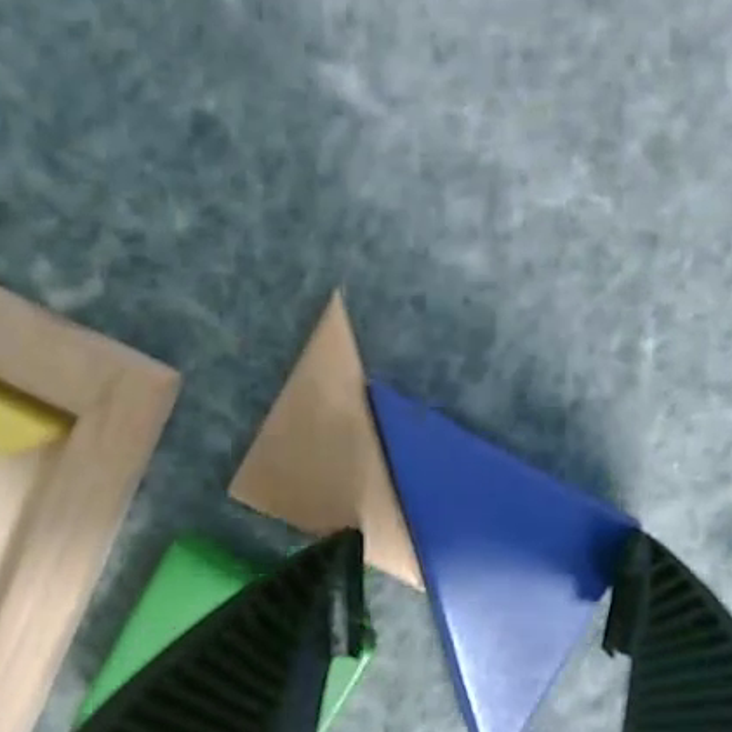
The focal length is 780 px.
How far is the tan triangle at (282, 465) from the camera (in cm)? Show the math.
Real size ≈ 2.4 cm
Endpoints: (231, 480), (377, 440)
Size in the image = √((377 − 231)² + (480 − 440)²) = 151 px
Depth = focal length × real size ÷ size in the image = 780 × 2.4 ÷ 151 = 12.4 cm
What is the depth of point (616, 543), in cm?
11.7
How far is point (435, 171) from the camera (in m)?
0.118
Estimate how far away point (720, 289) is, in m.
0.122
